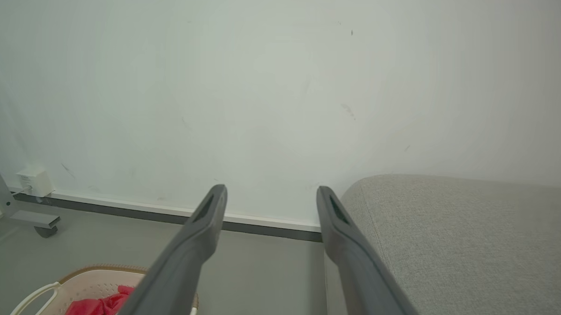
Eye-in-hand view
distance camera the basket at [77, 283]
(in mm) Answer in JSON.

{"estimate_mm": 427}

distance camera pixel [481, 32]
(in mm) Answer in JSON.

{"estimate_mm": 469}

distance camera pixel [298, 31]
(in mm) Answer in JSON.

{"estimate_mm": 514}

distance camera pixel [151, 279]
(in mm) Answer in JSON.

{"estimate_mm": 60}

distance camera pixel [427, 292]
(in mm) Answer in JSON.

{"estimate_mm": 235}

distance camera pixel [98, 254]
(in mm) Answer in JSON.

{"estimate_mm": 647}

